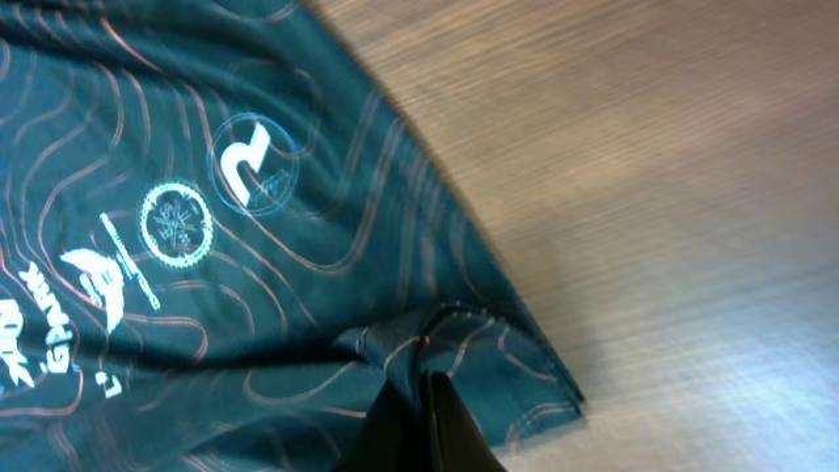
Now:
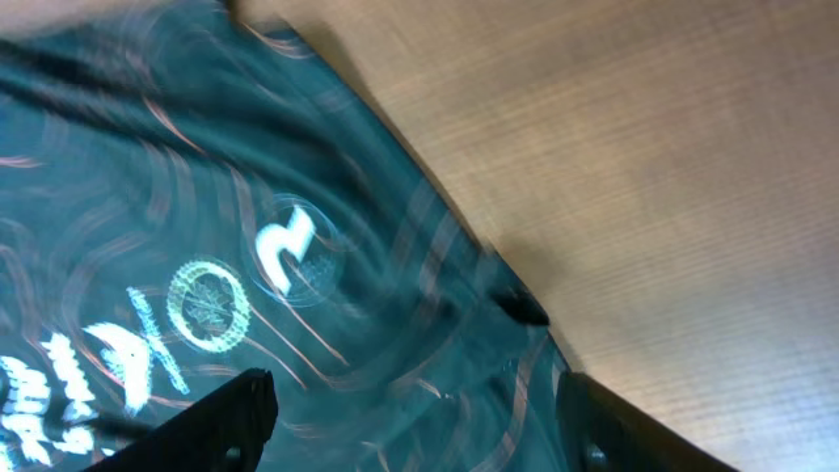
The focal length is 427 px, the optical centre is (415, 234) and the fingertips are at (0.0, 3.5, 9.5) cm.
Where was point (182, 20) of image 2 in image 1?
out of view
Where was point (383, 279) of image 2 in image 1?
[339, 184]
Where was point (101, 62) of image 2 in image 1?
out of view
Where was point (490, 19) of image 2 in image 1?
out of view
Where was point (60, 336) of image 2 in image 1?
[34, 264]
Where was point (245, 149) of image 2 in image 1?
[201, 66]
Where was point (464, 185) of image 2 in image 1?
[413, 97]
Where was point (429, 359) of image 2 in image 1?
[388, 255]
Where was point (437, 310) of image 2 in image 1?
[388, 208]
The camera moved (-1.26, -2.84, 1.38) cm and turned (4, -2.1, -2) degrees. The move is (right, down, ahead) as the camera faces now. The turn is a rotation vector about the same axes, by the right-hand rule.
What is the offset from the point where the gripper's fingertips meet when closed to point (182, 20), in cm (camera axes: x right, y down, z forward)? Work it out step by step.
Same point in image 1: out of view, so can't triangulate
Depth by eye ≈ 20.1 cm
Right of the camera ≈ -11.1 cm
Down from the camera ≈ -10.2 cm
Offset = (right, down, depth) - fingertips = (-11.1, -10.2, 20.1) - (0.0, 3.5, 9.5) = (-11.1, -13.7, 10.6) cm
If I closed now, would that point be between the fingertips? no
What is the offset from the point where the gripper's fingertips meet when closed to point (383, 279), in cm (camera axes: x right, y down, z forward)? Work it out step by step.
Same point in image 1: (339, 184)
Lens distortion: small
With the camera's turn undone = (339, 184) rotated by (-4, 2.1, 2) degrees = (357, 212)
Parallax in y = 212 - 279 = -67 px
Pixels from centre = 212 - 234 = -22 px
Depth = (focal length * move down - pixels from centre * move ahead) / parallax = (427 * (-2.84) - (-22) * 1.38) / (-67) = (-1212.68 - (-30.36)) / (-67) = -1182.32 / (-67) = 17.6 cm
Right of the camera = (x - centre x) * depth / focal length = (383 - 415) * 17.6 / 427 = -1.3 cm
Down from the camera = (y - centre y) * depth / focal length = (279 - 234) * 17.6 / 427 = 1.9 cm
Offset = (right, down, depth) - fingertips = (-1.3, 1.9, 17.6) - (0.0, 3.5, 9.5) = (-1.3, -1.6, 8.1) cm
If I closed now, would that point be between the fingertips? no
